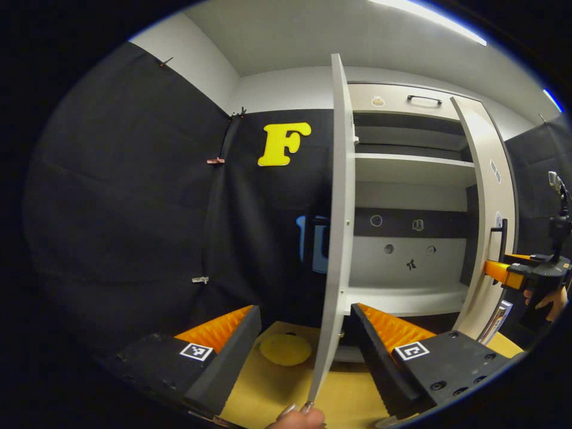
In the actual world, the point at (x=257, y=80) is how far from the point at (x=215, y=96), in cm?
47.9
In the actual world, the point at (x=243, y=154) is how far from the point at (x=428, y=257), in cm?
111.5
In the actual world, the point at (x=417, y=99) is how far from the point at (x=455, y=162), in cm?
25.6
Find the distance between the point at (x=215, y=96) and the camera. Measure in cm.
145.9
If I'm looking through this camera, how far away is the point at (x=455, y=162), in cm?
35.2
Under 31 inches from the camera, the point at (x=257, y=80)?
no
